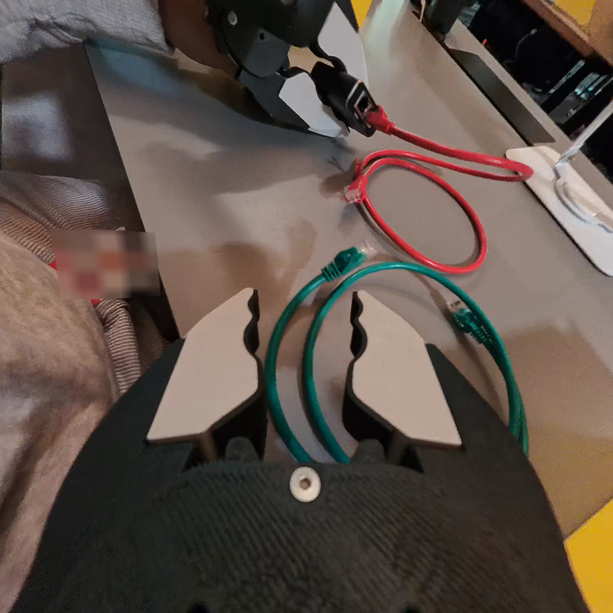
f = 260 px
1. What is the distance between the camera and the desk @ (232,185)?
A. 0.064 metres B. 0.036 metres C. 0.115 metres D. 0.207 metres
D.
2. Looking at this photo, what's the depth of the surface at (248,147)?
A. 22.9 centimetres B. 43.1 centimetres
A.
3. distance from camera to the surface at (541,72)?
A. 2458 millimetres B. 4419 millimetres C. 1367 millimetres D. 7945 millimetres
C.
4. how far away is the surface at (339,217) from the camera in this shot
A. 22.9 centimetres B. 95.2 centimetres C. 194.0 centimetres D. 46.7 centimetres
A.
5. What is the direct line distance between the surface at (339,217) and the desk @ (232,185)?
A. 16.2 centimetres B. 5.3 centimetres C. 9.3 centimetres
C.
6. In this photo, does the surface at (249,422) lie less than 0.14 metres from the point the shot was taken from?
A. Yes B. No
A.
